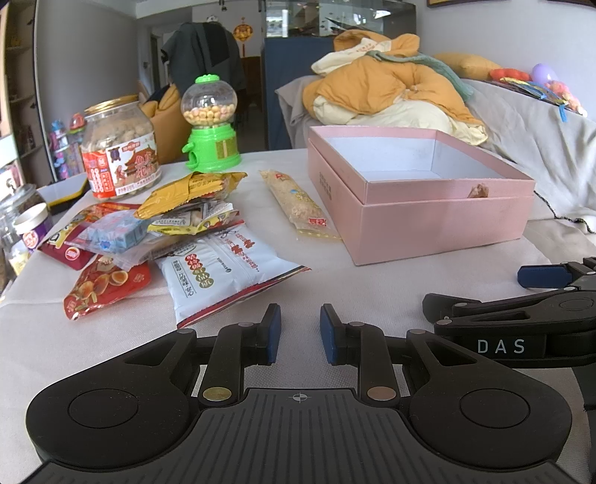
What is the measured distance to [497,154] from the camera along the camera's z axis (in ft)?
2.567

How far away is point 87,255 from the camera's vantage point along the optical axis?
0.725ft

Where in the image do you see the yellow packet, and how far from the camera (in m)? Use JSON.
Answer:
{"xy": [194, 188], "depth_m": 0.196}

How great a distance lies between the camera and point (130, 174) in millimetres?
326

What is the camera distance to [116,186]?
321mm

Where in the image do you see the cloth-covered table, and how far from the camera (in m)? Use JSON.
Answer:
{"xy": [373, 290], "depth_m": 0.189}

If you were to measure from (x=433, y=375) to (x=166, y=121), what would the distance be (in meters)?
1.535

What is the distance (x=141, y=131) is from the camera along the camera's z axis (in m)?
0.325

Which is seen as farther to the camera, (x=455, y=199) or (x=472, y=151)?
(x=472, y=151)

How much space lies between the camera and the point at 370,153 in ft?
1.193

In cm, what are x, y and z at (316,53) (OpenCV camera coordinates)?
(9.9, -110.0, 131.2)

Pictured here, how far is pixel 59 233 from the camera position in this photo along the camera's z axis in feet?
0.746

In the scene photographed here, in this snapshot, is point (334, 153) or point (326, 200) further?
point (326, 200)

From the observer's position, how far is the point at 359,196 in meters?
0.190

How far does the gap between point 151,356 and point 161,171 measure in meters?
0.419

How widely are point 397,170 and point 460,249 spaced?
19.2 centimetres

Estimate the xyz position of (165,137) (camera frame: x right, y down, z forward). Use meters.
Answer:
(-0.717, -0.585, 1.299)

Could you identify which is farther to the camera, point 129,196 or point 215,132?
point 215,132

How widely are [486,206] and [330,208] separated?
147mm
